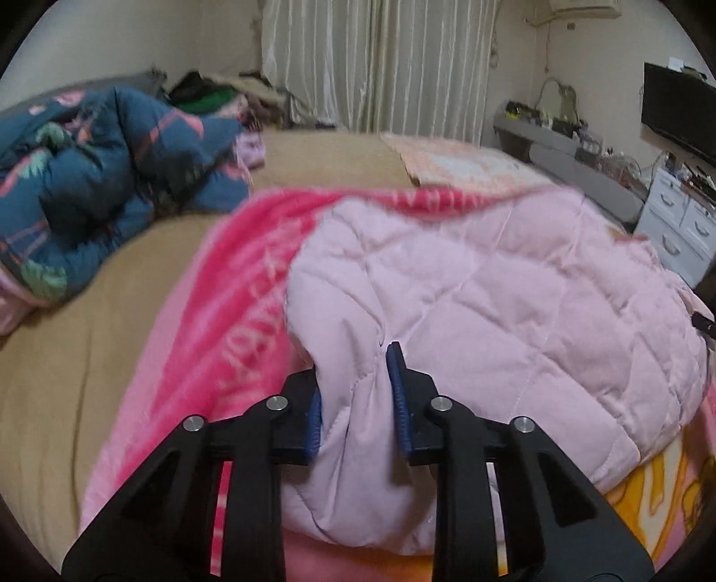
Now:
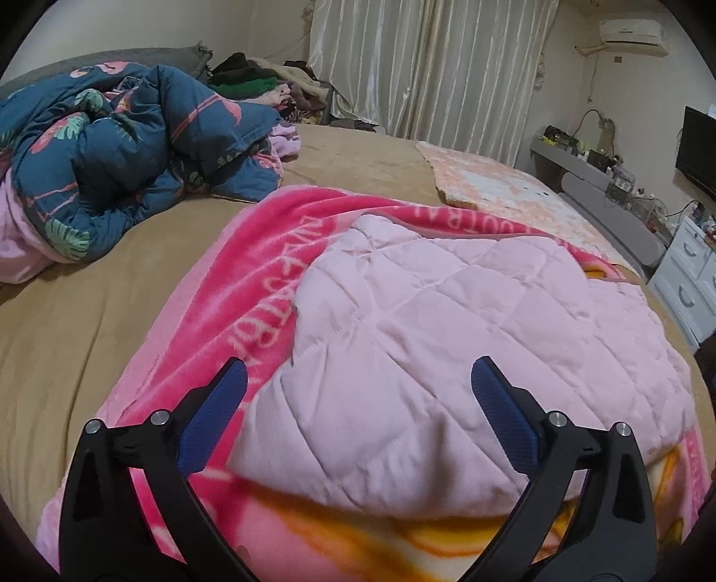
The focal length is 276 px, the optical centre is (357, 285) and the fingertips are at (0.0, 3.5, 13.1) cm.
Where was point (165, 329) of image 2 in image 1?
[155, 356]
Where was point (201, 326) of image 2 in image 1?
[192, 347]
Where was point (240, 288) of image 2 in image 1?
[226, 300]
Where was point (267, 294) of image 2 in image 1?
[255, 302]
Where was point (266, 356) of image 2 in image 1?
[265, 367]
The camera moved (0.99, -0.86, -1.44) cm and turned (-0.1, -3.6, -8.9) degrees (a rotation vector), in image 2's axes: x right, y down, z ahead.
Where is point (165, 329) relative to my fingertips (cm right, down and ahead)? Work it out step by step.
Match in image 1: (155, 356)
Lens distortion: too large to triangulate
Depth by eye ≈ 26.2 cm
Right of the camera ≈ -22.4 cm
Down from the camera ≈ 5.1 cm
Offset = (right, down, depth) - fingertips = (-22.4, 5.1, 26.2) - (0.0, 3.5, 13.1) = (-22.4, 1.6, 13.1) cm
Between the fingers? no
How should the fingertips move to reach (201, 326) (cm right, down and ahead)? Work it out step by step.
Match in image 1: (192, 347)
Lens distortion: too large to triangulate
Depth by eye ≈ 27.0 cm
Right of the camera ≈ -17.4 cm
Down from the camera ≈ 4.6 cm
Offset = (right, down, depth) - fingertips = (-17.4, 4.6, 27.0) - (0.0, 3.5, 13.1) = (-17.4, 1.1, 13.9) cm
Between the fingers? no
